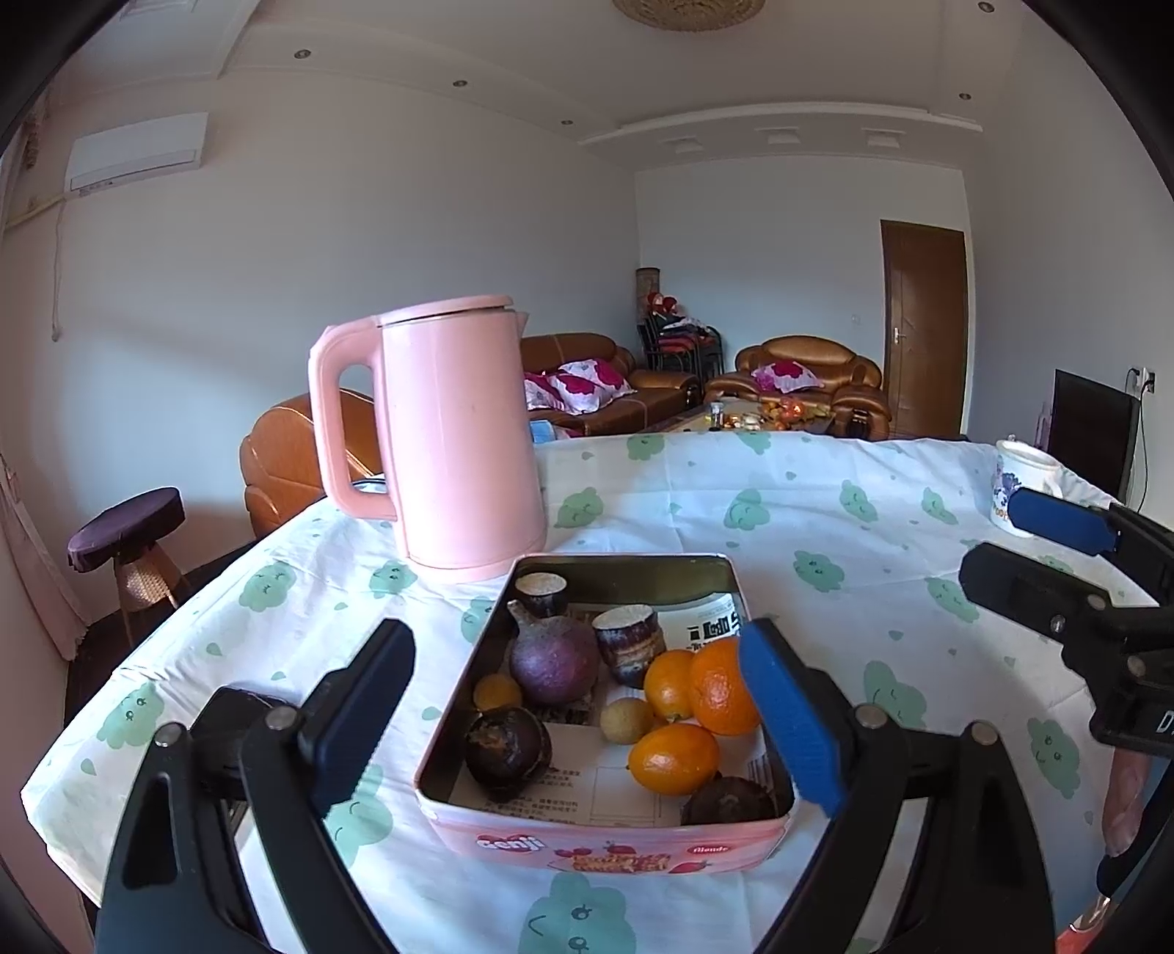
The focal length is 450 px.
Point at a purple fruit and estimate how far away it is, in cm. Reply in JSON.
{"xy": [556, 654], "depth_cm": 22.0}
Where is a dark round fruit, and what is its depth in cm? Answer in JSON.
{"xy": [507, 743], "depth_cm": 18.1}
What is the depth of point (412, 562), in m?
0.380
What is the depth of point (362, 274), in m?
2.140
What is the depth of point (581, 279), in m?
3.659
